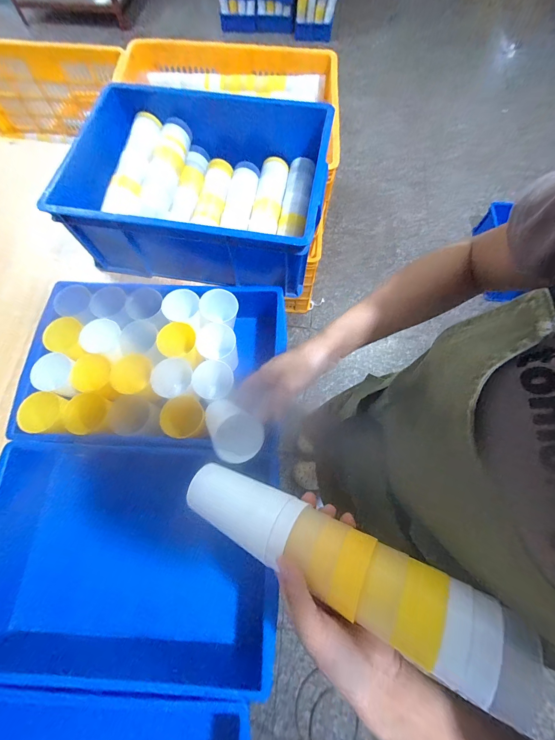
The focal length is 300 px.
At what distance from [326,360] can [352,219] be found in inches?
60.55

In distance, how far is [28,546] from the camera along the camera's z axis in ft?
1.386

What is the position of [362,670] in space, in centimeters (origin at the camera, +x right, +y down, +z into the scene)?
(6.3, 22.3, 23.0)

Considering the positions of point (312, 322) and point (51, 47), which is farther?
point (312, 322)

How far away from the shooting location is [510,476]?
0.688ft

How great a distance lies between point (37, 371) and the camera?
0.459 meters

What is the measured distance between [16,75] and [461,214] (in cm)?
192.2

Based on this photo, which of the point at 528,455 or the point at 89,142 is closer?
the point at 528,455

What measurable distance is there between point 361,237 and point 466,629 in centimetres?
166.2

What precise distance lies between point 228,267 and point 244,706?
0.618 meters

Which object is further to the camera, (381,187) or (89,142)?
(381,187)

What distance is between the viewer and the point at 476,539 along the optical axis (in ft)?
0.714

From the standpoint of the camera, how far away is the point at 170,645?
43.0 cm

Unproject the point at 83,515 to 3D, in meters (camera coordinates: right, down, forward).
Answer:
(-0.303, 0.225, 0.466)

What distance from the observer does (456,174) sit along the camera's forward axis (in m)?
1.675

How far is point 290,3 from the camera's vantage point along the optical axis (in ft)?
5.981

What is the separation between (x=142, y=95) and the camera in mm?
596

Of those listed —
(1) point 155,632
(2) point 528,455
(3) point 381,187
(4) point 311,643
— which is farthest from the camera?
(3) point 381,187

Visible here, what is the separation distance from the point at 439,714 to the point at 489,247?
1.395ft

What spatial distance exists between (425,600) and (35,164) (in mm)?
1092

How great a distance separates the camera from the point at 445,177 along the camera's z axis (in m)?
1.663

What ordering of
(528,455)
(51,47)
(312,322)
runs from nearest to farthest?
1. (528,455)
2. (51,47)
3. (312,322)

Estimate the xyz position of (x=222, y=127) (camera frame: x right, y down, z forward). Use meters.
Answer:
(-0.119, -0.525, 0.638)
